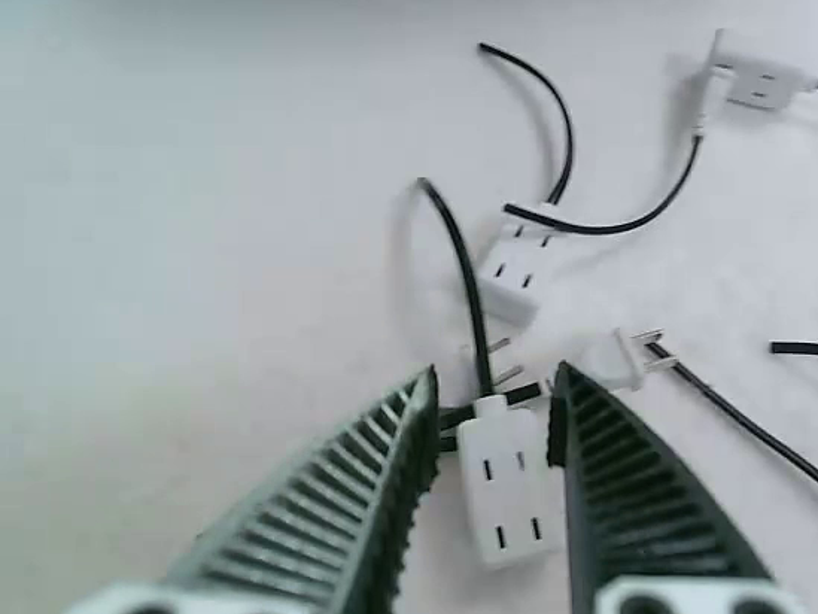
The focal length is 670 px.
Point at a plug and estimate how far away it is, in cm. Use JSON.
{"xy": [501, 444], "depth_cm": 26.0}
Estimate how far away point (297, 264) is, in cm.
31.6
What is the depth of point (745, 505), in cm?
26.2
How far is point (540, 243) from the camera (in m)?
0.312
